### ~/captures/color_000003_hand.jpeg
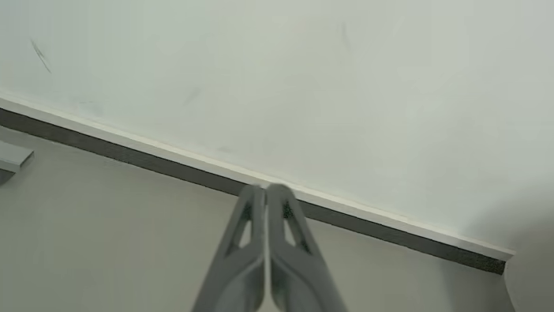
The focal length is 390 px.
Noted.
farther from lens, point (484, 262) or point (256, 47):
Point (484, 262)
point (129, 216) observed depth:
65.0 cm
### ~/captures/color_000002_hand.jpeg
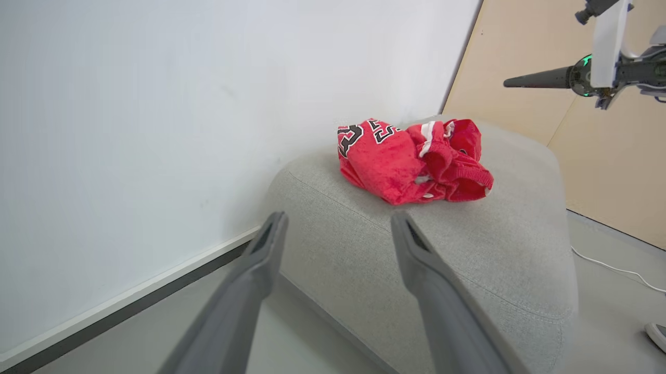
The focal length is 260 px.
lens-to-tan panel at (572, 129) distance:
115.8 cm
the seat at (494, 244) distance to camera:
36.9 cm
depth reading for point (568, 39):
101.7 cm
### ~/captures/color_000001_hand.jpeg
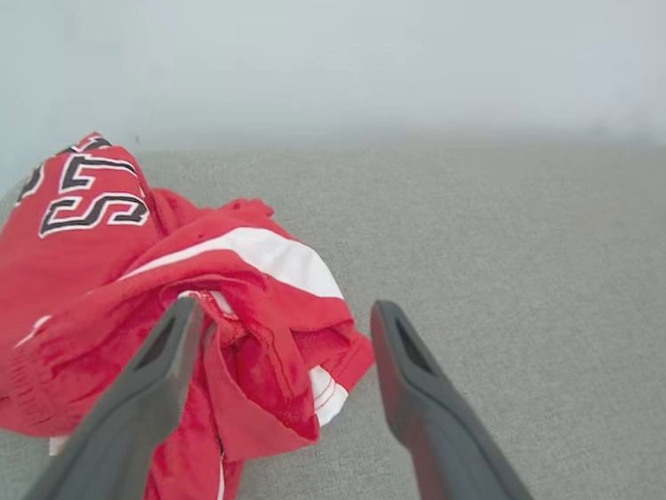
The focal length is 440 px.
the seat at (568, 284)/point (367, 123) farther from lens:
Point (367, 123)
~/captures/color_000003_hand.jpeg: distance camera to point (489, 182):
72.2 cm
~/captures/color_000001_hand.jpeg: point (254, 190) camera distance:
38.3 cm
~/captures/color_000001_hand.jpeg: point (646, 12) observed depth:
51.7 cm
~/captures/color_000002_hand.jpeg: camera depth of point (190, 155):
47.8 cm
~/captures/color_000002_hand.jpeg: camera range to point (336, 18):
60.7 cm
